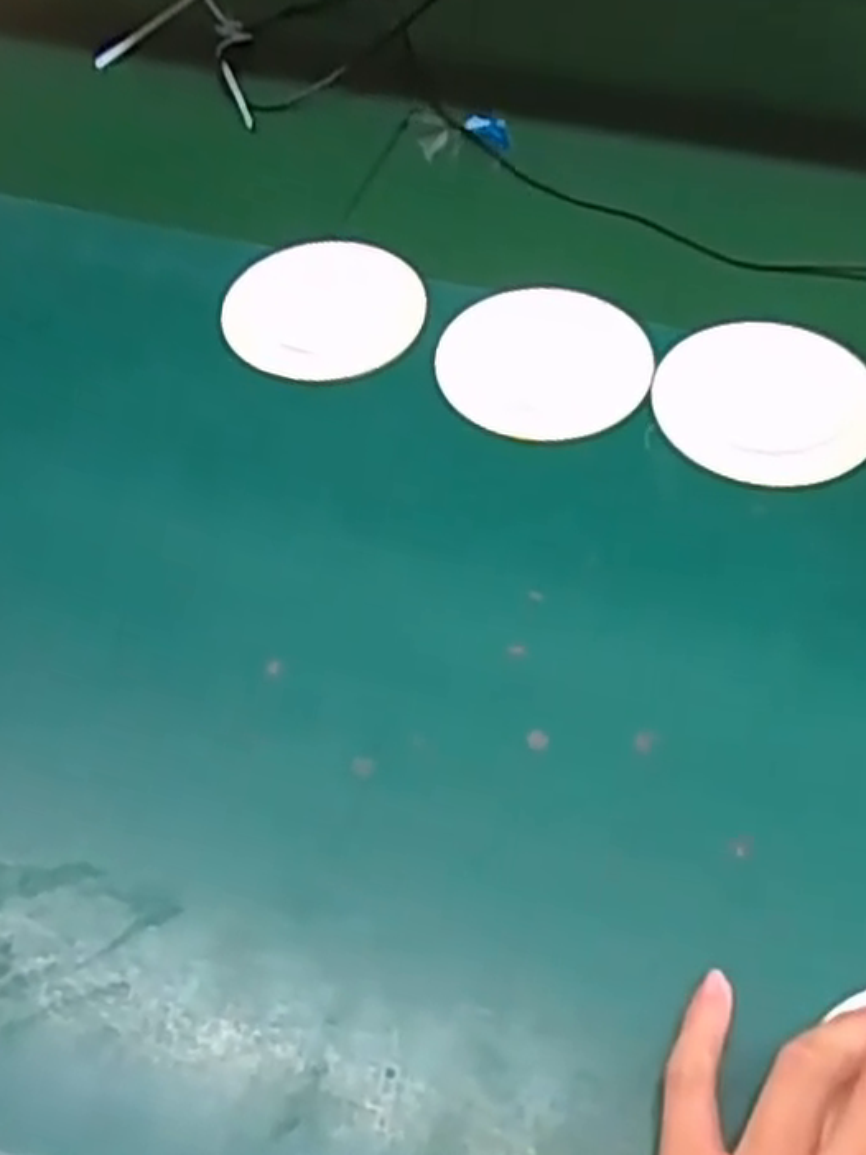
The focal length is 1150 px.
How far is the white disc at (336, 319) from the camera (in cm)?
58.6
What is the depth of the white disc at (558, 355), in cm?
55.5
